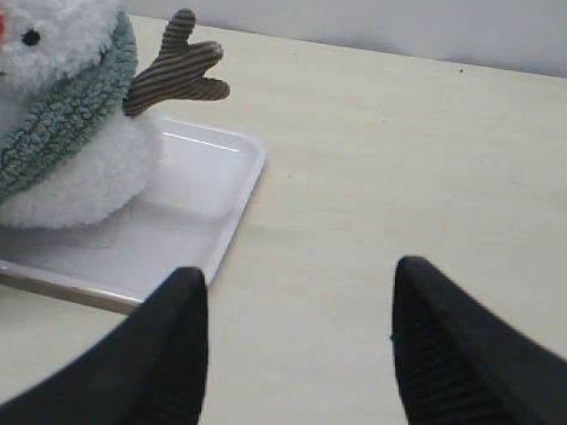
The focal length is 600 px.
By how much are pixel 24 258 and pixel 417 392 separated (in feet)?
1.020

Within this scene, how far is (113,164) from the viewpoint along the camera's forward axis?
1.127 ft

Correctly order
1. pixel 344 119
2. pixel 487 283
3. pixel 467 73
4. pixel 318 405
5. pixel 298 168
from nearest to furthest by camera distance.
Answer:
1. pixel 318 405
2. pixel 487 283
3. pixel 298 168
4. pixel 344 119
5. pixel 467 73

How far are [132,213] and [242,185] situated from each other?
8.2 cm

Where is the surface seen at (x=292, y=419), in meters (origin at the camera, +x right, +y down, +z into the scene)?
(0.004, 0.101, 0.304)

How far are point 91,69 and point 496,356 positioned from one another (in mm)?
282

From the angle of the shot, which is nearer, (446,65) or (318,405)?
(318,405)

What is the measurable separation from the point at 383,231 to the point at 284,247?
0.075 meters

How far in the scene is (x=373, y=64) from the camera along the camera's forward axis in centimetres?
64.7

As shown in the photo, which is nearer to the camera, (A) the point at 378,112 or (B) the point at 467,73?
(A) the point at 378,112

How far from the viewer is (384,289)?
0.380m

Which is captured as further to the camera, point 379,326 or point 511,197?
point 511,197

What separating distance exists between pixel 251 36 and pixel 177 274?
1.955ft

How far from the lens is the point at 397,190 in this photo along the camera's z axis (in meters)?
0.466

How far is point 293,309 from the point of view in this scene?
0.358m

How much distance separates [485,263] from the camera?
411mm

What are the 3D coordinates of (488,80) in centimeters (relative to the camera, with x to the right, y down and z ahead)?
(22.5, -14.5, 65.0)

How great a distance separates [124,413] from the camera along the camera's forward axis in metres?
0.068

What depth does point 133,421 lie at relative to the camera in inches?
2.79

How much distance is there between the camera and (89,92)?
1.005 ft

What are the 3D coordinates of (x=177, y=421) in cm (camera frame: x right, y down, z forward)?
(-1.7, 3.2, 9.6)

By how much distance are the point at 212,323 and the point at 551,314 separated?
21.0cm

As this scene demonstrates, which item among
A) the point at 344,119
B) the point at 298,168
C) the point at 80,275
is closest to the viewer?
the point at 80,275
